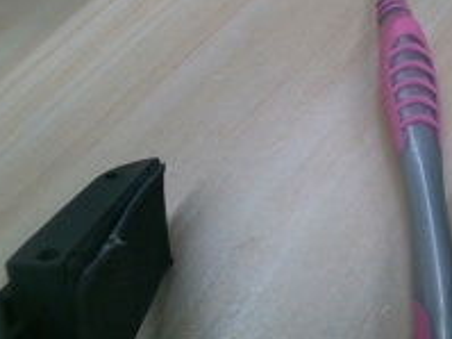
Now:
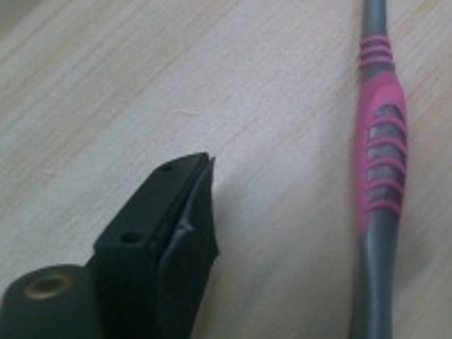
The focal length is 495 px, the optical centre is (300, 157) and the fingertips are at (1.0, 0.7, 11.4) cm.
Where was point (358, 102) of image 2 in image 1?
[378, 48]
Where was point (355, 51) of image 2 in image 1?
[372, 18]
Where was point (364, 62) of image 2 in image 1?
[381, 15]
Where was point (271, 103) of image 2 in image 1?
[291, 73]
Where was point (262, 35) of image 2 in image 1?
[283, 13]
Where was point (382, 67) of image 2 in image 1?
[397, 10]
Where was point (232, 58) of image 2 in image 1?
[257, 36]
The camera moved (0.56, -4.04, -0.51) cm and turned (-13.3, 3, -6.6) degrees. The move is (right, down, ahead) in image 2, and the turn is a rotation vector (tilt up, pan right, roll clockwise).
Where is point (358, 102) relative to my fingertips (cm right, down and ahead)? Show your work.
In image 1: (378, 48)
Lens distortion: small
Without the rotation = (378, 48) rotated by (13.3, -3, 6.6) degrees = (377, -70)
Disparity in y = -70 - 102 = -172 px
Pixels from centre = -70 - 157 = -227 px
Depth = (focal length × move down - pixels from centre × move ahead) / disparity = (495 × (-4.04) - (-227) × (-0.51)) / (-172) = (-1999.8 - 115.77) / (-172) = -2115.57 / (-172) = 12.3 cm
Right of the camera = (x - centre x) × depth / focal length = (358 - 300) × 12.3 / 495 = 1.4 cm
Down from the camera = (y - centre y) × depth / focal length = (102 - 157) × 12.3 / 495 = -1.4 cm
Offset = (right, down, depth) - fingertips = (1.4, -1.4, 12.3) - (1.0, 0.7, 11.4) = (0.4, -2.1, 0.9) cm
Between the fingers? no
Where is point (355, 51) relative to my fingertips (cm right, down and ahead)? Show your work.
In image 1: (372, 18)
Lens distortion: small
Without the rotation = (372, 18) rotated by (13.3, -3, 6.6) degrees = (375, -106)
Disparity in y = -106 - 51 = -157 px
Pixels from centre = -106 - 157 = -263 px
Depth = (focal length × move down - pixels from centre × move ahead) / disparity = (495 × (-4.04) - (-263) × (-0.51)) / (-157) = (-1999.8 - 134.13) / (-157) = -2133.93 / (-157) = 13.6 cm
Right of the camera = (x - centre x) × depth / focal length = (355 - 300) × 13.6 / 495 = 1.5 cm
Down from the camera = (y - centre y) × depth / focal length = (51 - 157) × 13.6 / 495 = -2.9 cm
Offset = (right, down, depth) - fingertips = (1.5, -2.9, 13.6) - (1.0, 0.7, 11.4) = (0.5, -3.6, 2.2) cm
Between the fingers? no
